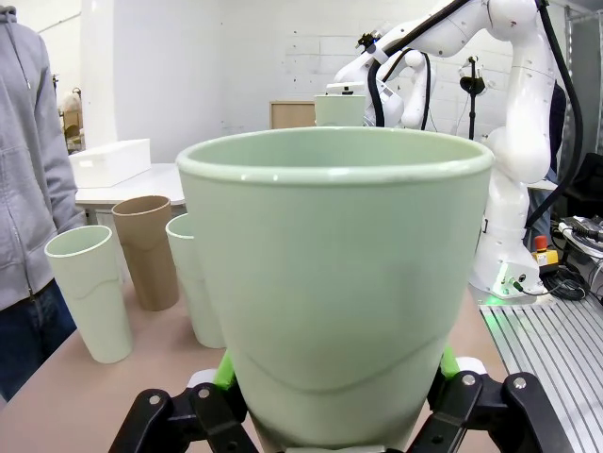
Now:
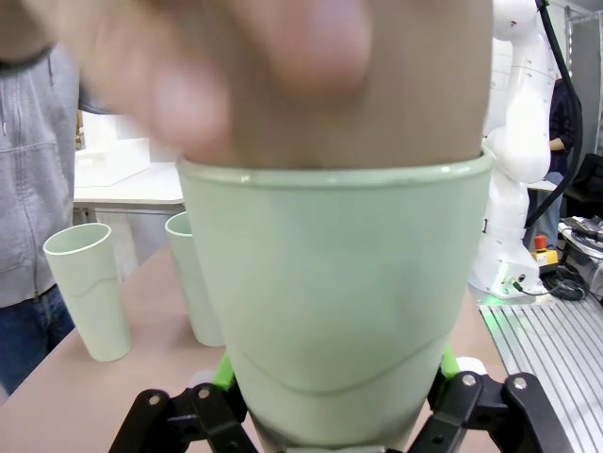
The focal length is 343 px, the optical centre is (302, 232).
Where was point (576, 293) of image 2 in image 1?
[576, 292]
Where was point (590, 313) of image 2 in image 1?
[590, 313]
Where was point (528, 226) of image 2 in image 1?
[528, 226]
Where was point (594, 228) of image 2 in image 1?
[595, 228]
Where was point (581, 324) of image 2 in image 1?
[582, 323]
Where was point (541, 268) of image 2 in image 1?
[541, 268]
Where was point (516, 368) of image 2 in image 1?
[517, 368]
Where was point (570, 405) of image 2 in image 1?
[571, 405]
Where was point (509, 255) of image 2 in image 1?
[509, 255]
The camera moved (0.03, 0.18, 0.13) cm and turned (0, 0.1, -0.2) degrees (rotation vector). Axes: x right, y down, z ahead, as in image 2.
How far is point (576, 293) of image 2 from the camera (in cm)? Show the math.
In image 1: (576, 292)
Lens distortion: too large to triangulate
Depth ≈ 72.0 cm
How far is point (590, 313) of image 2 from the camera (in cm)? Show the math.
In image 1: (590, 313)
Lens distortion: too large to triangulate
Depth ≈ 64.2 cm
